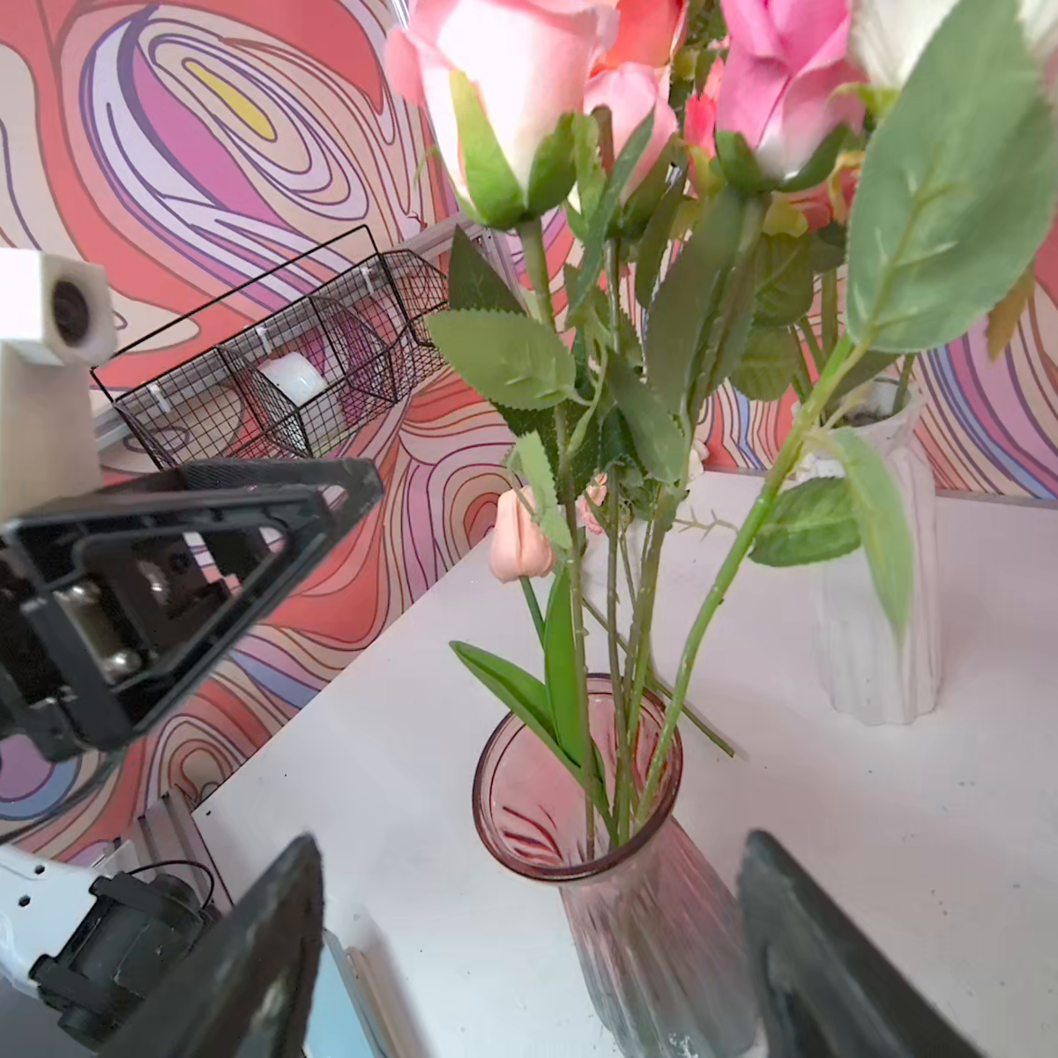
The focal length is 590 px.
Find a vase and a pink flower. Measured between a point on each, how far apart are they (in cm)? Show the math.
Vase: at (645, 897), depth ≈ 27.0 cm
Pink flower: at (522, 556), depth ≈ 28.2 cm
Difference across the image ≈ 15.6 cm
Depth difference = 28.2 − 27.0 = 1.2 cm
Straight-line distance = √(difference across the image² + depth difference²) = √(15.6² + 1.2²) = 15.6 cm
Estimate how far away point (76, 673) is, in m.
0.169
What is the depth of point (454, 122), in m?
0.167
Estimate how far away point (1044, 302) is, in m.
0.507
